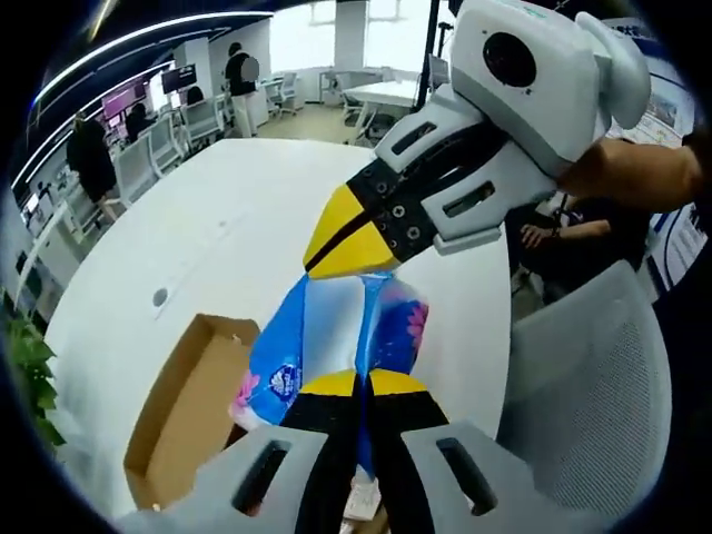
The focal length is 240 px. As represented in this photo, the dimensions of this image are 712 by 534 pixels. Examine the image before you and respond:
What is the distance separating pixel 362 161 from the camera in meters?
0.63

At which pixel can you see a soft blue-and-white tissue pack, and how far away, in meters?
(334, 323), 0.118 meters

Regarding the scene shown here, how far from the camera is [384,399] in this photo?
7.6 centimetres

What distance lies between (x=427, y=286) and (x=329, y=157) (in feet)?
1.64

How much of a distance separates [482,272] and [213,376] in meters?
0.46

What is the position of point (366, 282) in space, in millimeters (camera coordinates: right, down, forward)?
(1, 10, 129)

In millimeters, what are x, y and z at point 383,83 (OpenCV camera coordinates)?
(230, -2179, 2225)

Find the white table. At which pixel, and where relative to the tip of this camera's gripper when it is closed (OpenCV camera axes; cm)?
(223, 223), offset (-31.2, -14.2, 32.6)

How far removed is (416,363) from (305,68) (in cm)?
543.5

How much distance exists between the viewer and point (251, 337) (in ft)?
0.69

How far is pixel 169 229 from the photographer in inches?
17.27

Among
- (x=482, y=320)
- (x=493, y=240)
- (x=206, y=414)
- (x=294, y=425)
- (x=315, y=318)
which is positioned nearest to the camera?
(x=294, y=425)

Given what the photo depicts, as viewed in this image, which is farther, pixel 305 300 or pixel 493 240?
pixel 305 300

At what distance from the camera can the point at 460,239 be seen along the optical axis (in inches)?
3.73

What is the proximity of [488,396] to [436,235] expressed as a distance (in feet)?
0.92

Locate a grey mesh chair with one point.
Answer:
[589,377]

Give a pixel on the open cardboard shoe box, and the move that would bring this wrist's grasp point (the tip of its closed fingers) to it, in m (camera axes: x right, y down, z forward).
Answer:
[207, 325], offset (-0.215, 0.034, 0.142)

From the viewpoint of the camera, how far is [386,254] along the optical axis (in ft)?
0.33

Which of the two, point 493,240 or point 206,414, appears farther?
point 206,414

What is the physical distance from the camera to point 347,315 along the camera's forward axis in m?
0.12

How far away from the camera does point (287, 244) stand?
1.355ft
